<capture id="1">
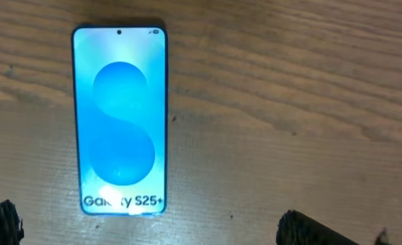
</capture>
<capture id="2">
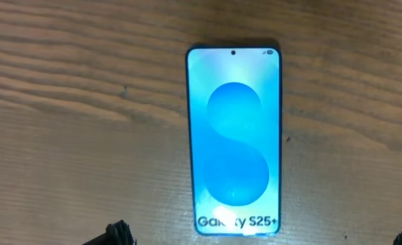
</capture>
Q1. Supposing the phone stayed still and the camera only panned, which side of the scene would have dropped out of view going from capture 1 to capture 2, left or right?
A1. Right

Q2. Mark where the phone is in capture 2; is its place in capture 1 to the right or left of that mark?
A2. Left

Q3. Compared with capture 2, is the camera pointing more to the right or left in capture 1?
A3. Right

